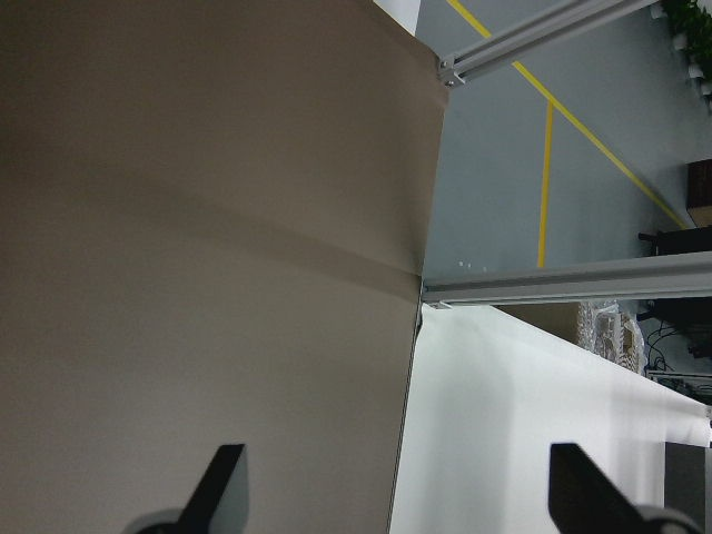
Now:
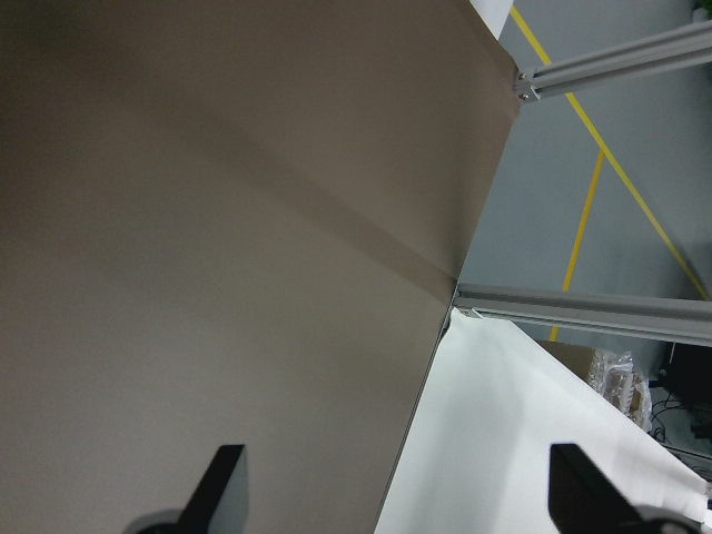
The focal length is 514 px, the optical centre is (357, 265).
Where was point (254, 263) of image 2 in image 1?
[214, 311]
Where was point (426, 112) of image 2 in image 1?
[356, 123]
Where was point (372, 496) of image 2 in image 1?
[379, 503]
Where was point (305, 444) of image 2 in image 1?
[303, 470]
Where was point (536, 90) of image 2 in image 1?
[460, 75]
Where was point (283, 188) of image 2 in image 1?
[228, 232]
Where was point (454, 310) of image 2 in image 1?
[424, 306]
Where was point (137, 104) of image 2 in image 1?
[63, 187]
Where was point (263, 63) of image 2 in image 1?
[182, 116]
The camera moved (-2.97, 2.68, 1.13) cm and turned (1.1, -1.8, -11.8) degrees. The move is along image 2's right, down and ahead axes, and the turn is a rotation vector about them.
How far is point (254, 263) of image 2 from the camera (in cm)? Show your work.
Same point in image 1: (214, 311)
Lens distortion: small
Without the rotation = (214, 311) rotated by (-1.1, 1.8, 11.8) degrees = (224, 292)
Shift in x = 224 - 254 = -30 px
Pixels from centre = 224 - 357 = -133 px
Depth = (focal length · move right - pixels from centre · move ahead) / shift = (514 · (-2.97) - (-133) · 1.13) / (-30) = (-1526.58 - (-150.29)) / (-30) = -1376.29 / (-30) = 45.9 cm
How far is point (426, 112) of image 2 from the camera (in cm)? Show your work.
Same point in image 1: (356, 123)
Lens distortion: small
Without the rotation = (356, 123) rotated by (-1.1, 1.8, 11.8) degrees = (400, 138)
Shift in x = 400 - 426 = -26 px
Pixels from centre = 400 - 357 = 43 px
Depth = (focal length · move right - pixels from centre · move ahead) / shift = (514 · (-2.97) - 43 · 1.13) / (-26) = (-1526.58 - 48.59) / (-26) = -1575.17 / (-26) = 60.6 cm
